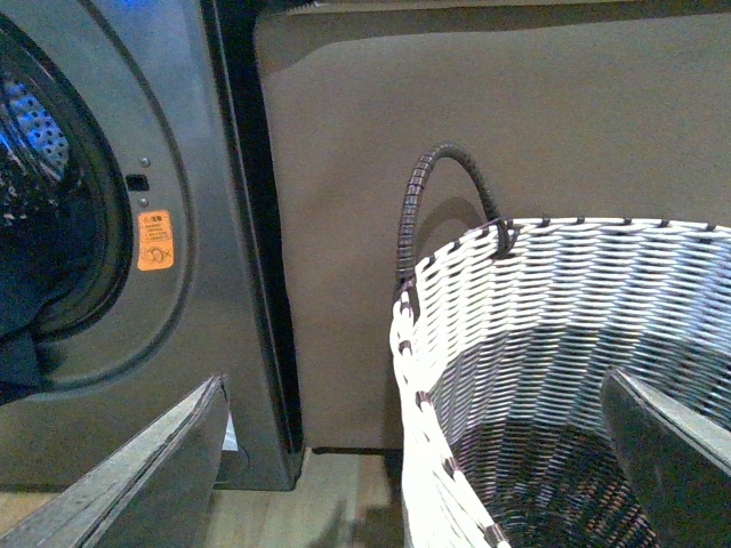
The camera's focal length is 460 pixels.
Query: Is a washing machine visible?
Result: Yes.
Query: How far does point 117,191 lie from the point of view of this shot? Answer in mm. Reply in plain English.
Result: 409 mm from the camera.
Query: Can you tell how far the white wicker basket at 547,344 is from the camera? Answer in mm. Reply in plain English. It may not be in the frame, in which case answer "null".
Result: The depth is 490 mm.
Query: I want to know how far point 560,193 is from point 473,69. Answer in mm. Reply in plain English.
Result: Roughly 138 mm.
